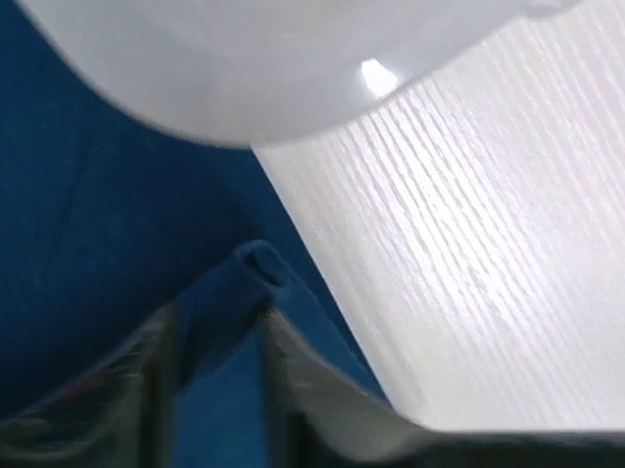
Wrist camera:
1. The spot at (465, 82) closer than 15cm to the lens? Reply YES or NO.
NO
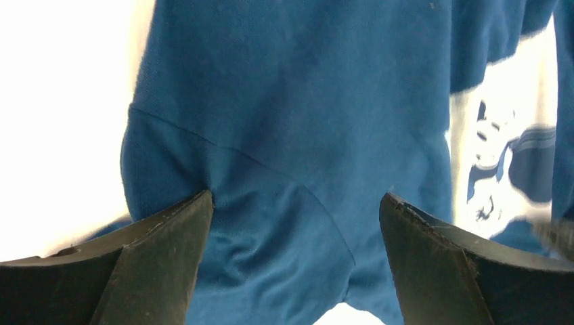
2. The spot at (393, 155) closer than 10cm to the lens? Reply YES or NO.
NO
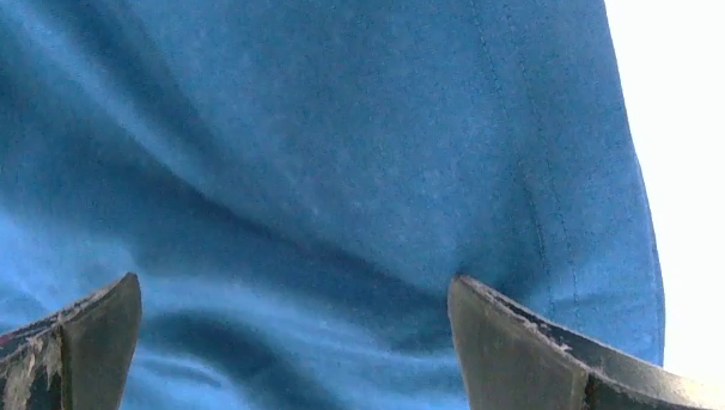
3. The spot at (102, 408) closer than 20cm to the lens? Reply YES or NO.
YES
